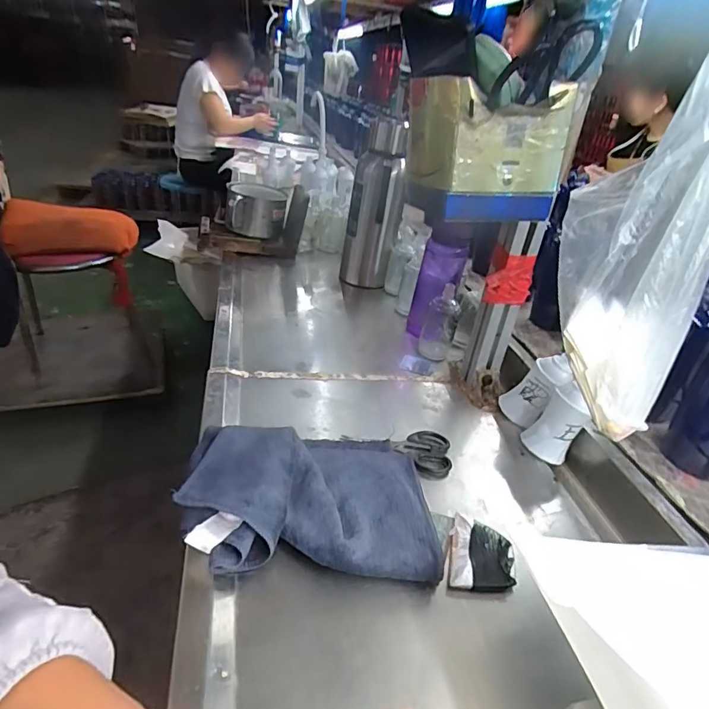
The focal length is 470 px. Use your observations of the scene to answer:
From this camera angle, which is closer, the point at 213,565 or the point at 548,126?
the point at 213,565

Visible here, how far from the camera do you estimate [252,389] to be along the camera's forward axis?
25.51 inches

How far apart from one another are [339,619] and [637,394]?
0.299m

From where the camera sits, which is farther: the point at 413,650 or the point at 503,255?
the point at 503,255

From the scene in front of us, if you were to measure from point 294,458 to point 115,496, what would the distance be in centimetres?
89.9

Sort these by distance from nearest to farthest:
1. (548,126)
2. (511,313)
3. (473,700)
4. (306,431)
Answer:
(473,700)
(548,126)
(306,431)
(511,313)

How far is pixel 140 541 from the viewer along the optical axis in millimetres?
1010

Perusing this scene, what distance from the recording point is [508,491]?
56.2 centimetres

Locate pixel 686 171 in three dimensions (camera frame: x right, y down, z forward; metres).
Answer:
(0.243, -0.134, 0.349)

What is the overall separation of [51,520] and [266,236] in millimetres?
814

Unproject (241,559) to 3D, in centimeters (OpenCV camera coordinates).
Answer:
(-9.5, 17.1, 39.7)

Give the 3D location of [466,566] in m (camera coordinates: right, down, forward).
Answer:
(0.104, 0.196, 0.439)

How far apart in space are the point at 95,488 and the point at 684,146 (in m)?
1.319

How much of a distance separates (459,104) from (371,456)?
0.386 meters

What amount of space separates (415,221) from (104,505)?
1.136 meters

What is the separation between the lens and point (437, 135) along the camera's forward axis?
0.503m

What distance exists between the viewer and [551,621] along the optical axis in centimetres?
40.1

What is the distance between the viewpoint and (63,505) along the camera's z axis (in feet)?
3.634

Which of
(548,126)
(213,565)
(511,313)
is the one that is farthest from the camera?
(511,313)

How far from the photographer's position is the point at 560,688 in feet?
1.176

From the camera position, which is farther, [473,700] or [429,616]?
[429,616]

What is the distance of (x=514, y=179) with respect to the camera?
0.528 meters

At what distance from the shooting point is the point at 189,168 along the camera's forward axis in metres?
2.483
